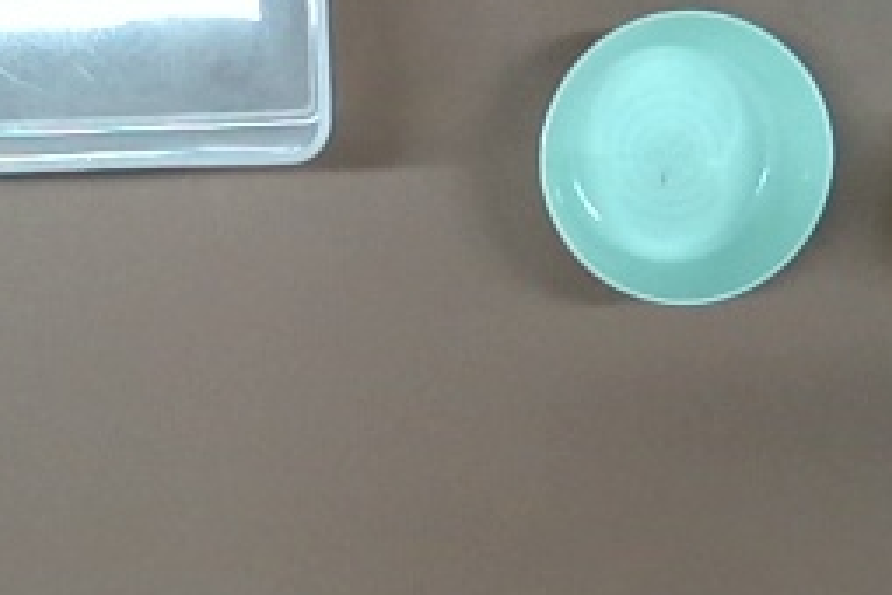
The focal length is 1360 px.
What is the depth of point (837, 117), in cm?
59.5
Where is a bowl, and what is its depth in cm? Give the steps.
Location: (690, 131)
Endpoints: (540, 157), (834, 157)
Size in pixels = 834 - 540 = 294 px
True size ≈ 12.3 cm
Distance from the camera = focal length × true size / size in pixels = 1360 × 12.3 / 294 = 56.9 cm
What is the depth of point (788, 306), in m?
0.605
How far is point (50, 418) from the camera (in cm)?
60.7
